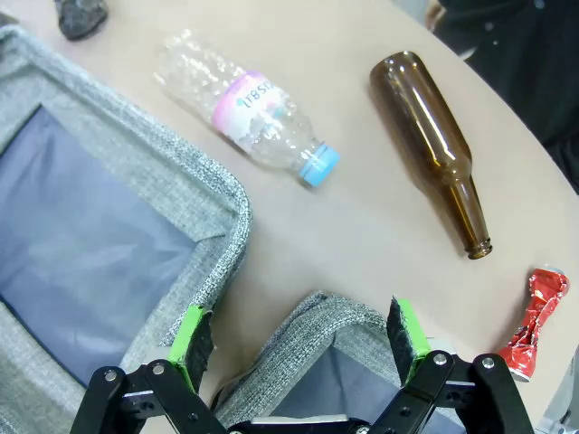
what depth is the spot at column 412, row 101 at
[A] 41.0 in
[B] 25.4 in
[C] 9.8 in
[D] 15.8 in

C

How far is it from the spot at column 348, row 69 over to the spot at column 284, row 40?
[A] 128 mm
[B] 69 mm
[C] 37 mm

B

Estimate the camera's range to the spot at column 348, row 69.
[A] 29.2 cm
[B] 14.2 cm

A

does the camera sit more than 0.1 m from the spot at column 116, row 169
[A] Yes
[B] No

A

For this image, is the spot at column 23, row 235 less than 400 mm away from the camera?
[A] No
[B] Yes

B

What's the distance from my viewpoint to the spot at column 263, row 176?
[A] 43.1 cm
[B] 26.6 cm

B

